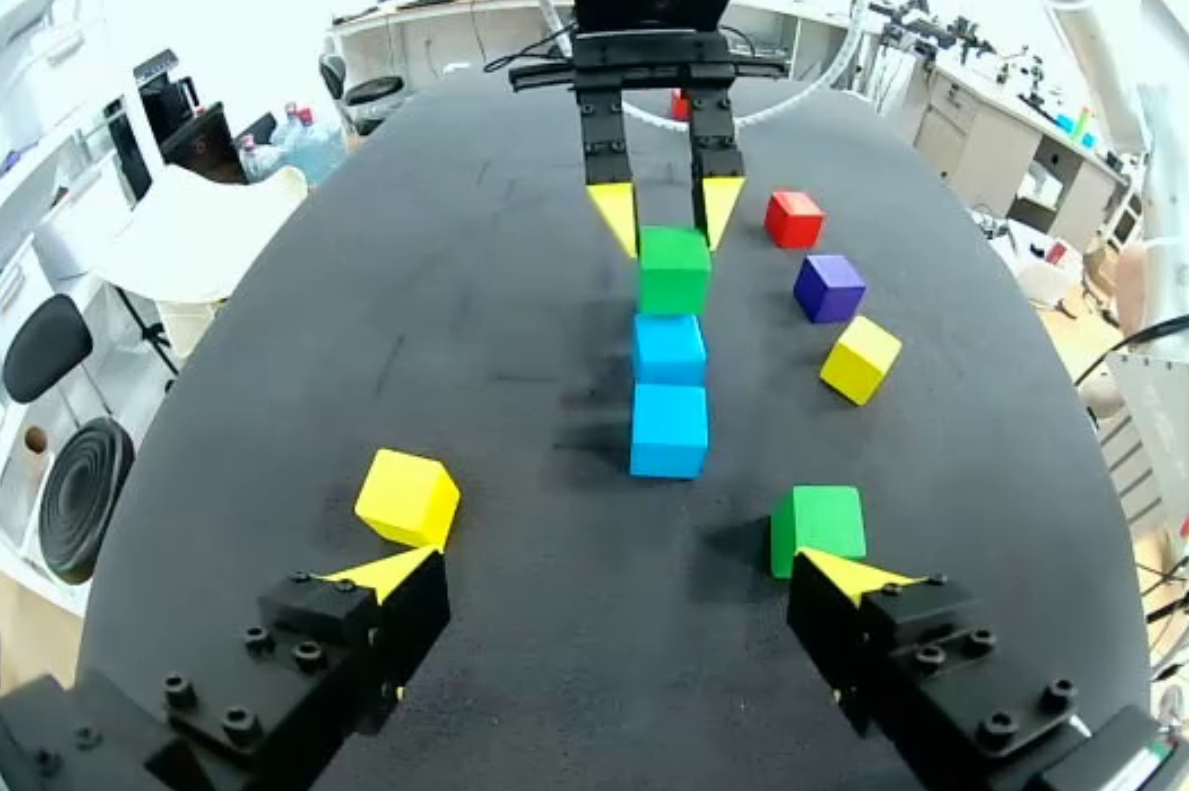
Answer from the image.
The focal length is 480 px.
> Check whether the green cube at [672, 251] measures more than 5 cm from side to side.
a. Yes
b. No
b
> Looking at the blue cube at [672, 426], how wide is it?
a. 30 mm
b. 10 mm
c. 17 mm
a
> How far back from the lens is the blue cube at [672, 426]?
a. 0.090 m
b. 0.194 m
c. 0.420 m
b
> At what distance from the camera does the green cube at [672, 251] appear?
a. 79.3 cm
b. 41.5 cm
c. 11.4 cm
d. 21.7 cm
d
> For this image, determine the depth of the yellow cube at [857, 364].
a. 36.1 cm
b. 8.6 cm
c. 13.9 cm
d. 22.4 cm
d
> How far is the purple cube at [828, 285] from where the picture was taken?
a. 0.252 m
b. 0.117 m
a
